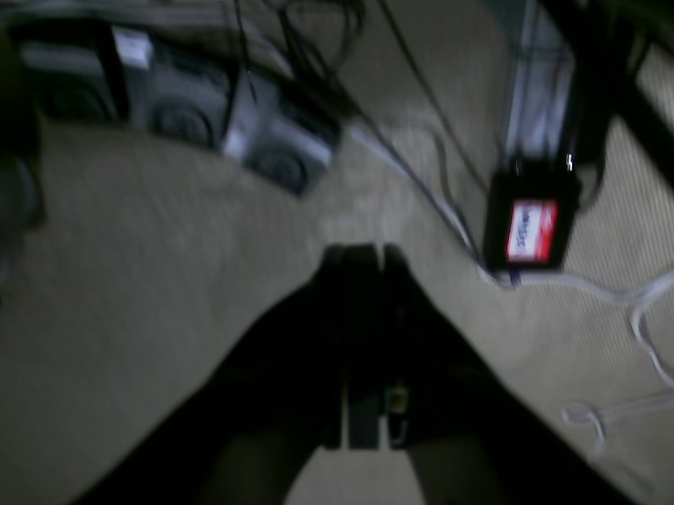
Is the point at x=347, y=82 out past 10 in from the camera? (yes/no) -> Yes.
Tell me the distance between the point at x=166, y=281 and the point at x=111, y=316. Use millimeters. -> 141 mm.
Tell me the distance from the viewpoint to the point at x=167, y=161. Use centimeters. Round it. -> 65 cm.
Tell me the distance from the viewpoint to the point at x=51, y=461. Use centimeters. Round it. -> 112 cm.
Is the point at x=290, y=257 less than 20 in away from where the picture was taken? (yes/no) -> No.
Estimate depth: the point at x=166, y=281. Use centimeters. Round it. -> 78 cm.
